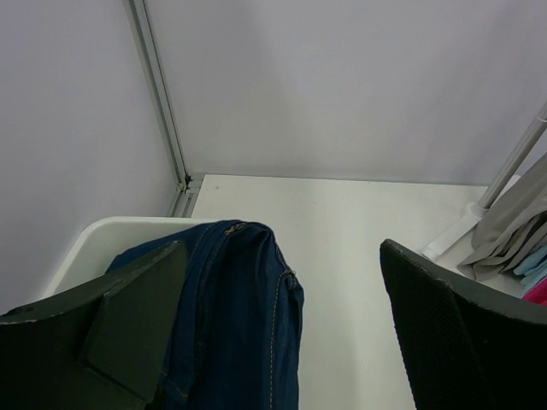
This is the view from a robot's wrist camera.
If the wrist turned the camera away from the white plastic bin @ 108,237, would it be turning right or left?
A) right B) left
A
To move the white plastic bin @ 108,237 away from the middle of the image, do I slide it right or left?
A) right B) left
B
